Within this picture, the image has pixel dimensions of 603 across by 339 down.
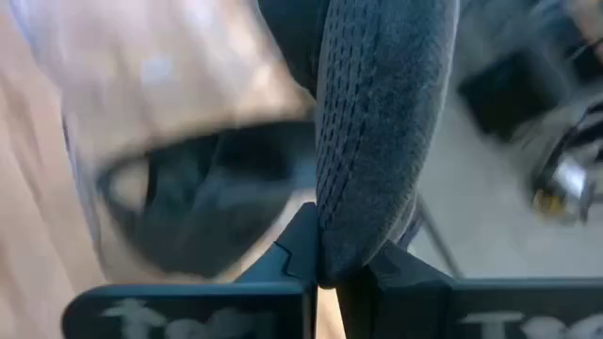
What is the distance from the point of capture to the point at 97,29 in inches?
14.83

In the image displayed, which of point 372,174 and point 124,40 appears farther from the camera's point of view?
point 124,40

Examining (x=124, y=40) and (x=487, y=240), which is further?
(x=487, y=240)

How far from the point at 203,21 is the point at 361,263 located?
1.608 feet

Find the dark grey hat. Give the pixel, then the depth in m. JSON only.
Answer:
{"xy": [325, 259], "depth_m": 0.077}

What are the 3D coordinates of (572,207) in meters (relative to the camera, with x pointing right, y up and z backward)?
(2.122, -0.290, -2.363)

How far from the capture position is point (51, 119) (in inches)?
12.60

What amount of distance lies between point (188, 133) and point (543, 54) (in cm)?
263.4

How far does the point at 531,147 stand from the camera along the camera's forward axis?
2.550 metres

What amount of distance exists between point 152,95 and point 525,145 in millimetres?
3053

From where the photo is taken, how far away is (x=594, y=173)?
7.859 feet

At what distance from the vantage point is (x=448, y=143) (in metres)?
2.177

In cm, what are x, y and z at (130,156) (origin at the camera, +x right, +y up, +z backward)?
(-19.1, 1.5, -34.2)

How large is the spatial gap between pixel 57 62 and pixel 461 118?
8.412 ft

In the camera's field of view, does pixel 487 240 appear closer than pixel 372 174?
No

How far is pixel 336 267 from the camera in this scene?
2.95 inches

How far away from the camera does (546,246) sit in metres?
2.328

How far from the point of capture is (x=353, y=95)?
69mm
